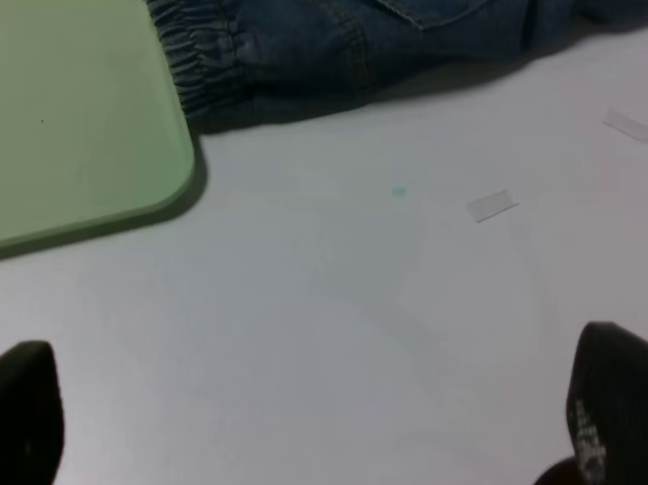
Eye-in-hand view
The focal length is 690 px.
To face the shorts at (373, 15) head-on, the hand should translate four centimetres right and three centimetres up.
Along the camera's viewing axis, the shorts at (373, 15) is thirty-six centimetres out.
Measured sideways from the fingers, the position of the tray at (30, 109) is fourteen centimetres left.
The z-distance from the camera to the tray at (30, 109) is thirty-seven centimetres.
